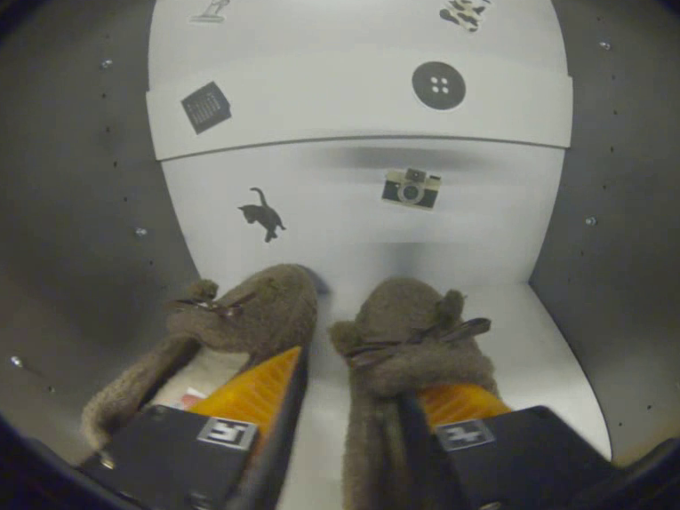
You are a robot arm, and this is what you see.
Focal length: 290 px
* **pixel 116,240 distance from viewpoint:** 16.4cm.
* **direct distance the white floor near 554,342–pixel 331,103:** 28.6cm.
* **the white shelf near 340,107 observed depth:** 18.2cm.
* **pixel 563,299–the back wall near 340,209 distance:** 22.1cm.
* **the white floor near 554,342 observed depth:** 18.1cm.
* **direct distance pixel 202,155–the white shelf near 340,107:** 12.3cm.
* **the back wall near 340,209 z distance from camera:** 23.0cm.
